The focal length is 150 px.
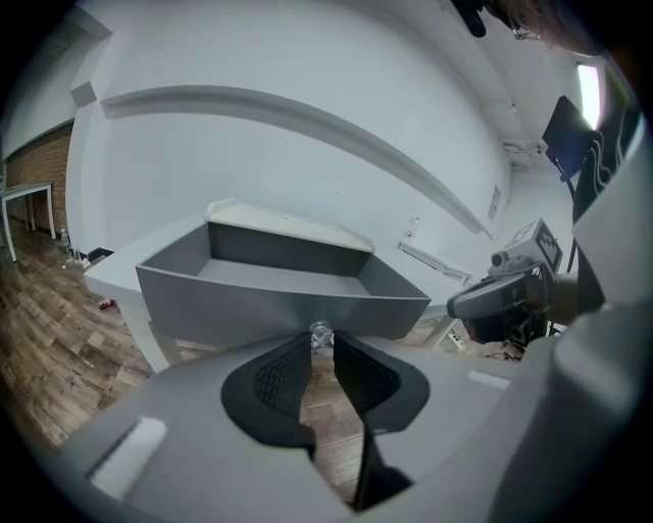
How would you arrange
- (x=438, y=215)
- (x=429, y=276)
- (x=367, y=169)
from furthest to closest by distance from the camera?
(x=438, y=215)
(x=367, y=169)
(x=429, y=276)

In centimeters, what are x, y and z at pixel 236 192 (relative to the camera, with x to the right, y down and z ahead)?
(-59.5, -45.3, 89.4)

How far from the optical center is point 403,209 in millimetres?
1315

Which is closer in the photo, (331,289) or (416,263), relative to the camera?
(331,289)

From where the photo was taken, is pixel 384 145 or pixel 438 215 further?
pixel 438 215

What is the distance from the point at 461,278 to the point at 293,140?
197.0 centimetres

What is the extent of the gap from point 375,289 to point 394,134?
1.266m

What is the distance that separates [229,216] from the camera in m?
0.174

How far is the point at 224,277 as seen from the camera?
0.166 metres

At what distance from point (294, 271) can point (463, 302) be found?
8.77 inches

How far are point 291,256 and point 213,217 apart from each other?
0.114 meters

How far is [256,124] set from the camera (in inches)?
29.52

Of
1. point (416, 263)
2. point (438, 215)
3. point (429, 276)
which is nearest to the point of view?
point (429, 276)

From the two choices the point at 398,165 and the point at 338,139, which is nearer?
the point at 338,139

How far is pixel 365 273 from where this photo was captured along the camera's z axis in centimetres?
24.2

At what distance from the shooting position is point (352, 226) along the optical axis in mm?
1247

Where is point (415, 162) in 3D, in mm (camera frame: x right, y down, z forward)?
(729, -791, 1021)

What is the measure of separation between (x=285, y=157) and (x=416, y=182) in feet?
3.822

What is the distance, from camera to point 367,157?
103.5cm

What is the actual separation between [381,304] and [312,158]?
1110 millimetres

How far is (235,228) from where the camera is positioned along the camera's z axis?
170 mm

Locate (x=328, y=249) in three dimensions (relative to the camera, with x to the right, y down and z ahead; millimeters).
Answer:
(3, -16, 226)

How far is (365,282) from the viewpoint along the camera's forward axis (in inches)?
9.33
